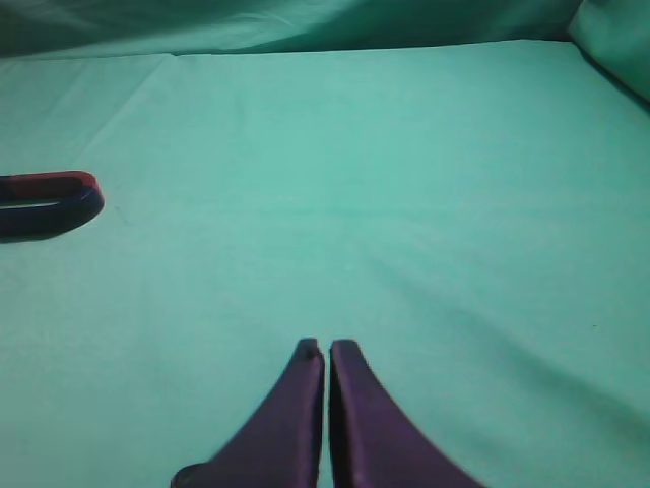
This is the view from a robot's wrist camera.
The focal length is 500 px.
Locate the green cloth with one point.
(x=405, y=204)

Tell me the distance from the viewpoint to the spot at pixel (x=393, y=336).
292 mm

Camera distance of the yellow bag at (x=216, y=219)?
I can't find the yellow bag in this picture.

